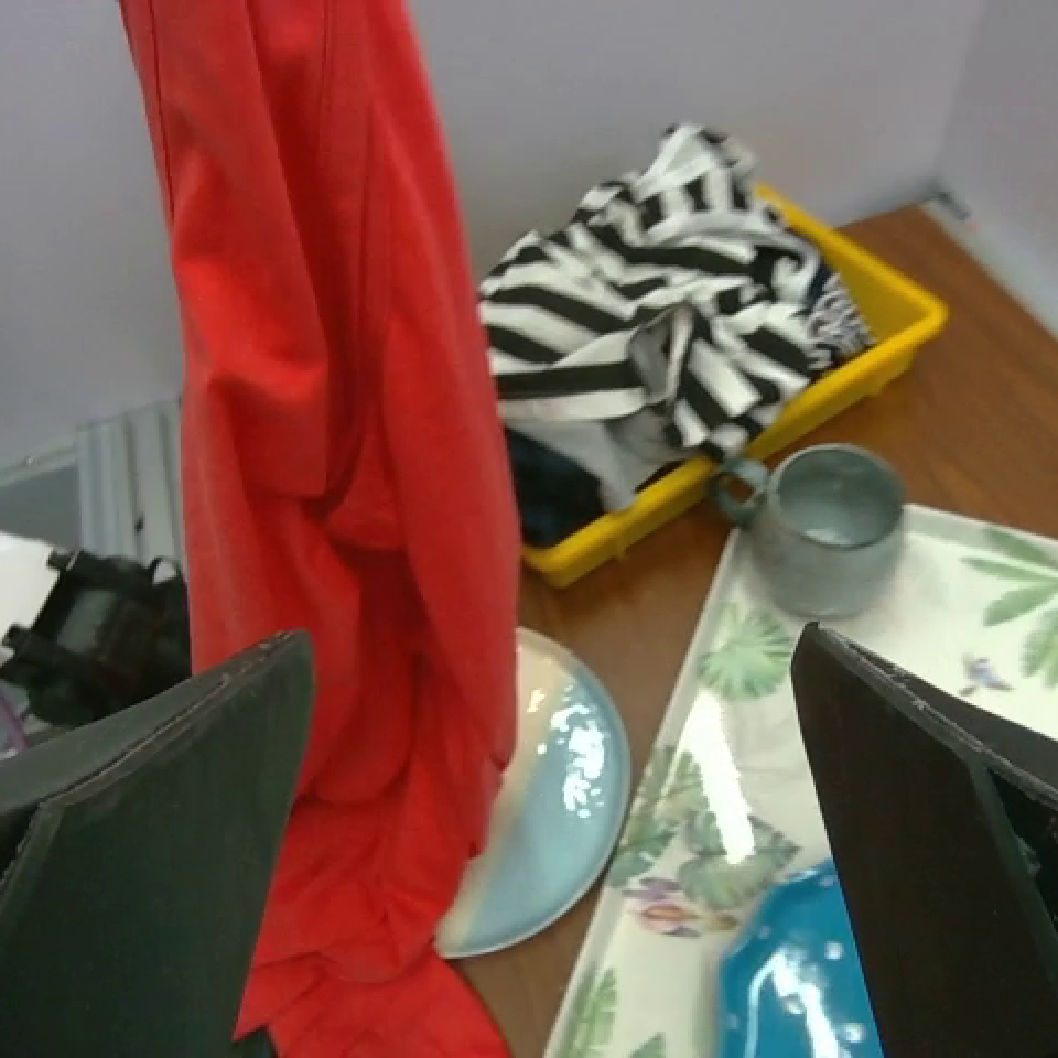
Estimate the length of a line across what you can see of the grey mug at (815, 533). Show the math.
True span ≈ 9.1 cm
Edge pixels: (752, 544), (903, 519)
Span in the image = √((903 − 752)² + (544 − 519)²) = 153 px
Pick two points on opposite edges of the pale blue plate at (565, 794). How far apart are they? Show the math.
True span ≈ 17.0 cm
Edge pixels: (513, 943), (586, 668)
Span in the image = √((586 − 513)² + (943 − 668)²) = 285 px
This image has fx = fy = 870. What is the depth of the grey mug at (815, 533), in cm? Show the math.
Depth = focal length × true span / span in the image = 870 × 9.1 / 153 = 51.7 cm
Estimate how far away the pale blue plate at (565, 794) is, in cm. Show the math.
Depth = focal length × true span / span in the image = 870 × 17.0 / 285 = 51.9 cm
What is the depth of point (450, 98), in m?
0.624
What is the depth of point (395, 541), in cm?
31.7
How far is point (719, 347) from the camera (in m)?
0.557
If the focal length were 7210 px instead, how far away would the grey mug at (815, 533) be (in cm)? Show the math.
Depth = focal length × true span / span in the image = 7210 × 9.1 / 153 = 428.8 cm
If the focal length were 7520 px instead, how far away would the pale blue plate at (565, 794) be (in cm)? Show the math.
Depth = focal length × true span / span in the image = 7520 × 17.0 / 285 = 448.6 cm
